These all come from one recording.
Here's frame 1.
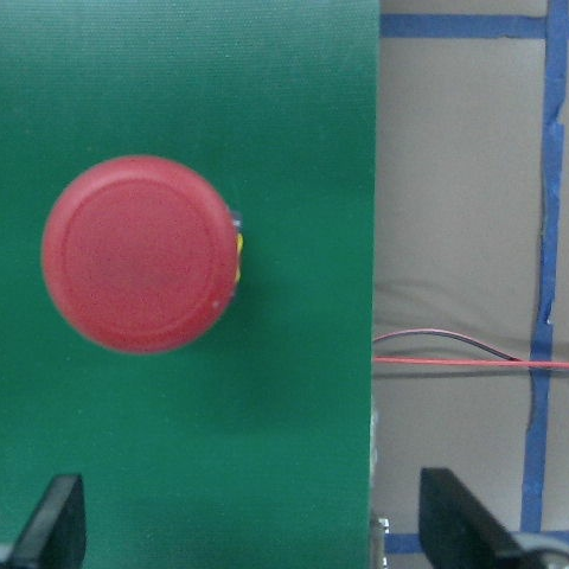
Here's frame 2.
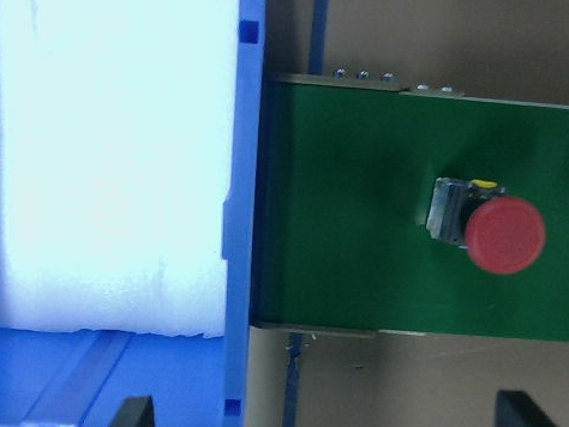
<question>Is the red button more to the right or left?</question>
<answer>right</answer>
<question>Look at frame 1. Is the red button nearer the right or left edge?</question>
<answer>left</answer>
